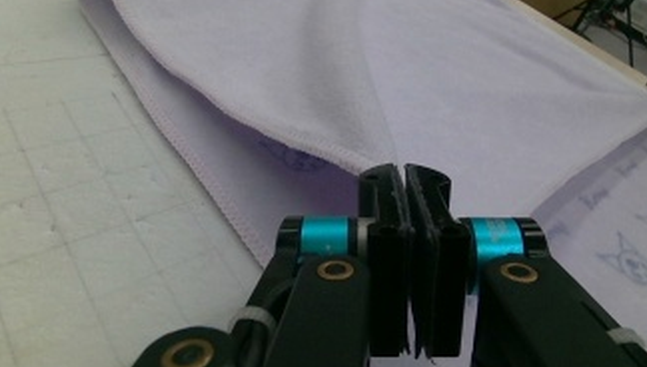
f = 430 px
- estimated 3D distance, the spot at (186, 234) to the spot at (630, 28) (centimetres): 321.1
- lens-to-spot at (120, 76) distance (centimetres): 20.7
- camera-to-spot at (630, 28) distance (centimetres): 251.4
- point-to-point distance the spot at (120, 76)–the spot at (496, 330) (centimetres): 19.9
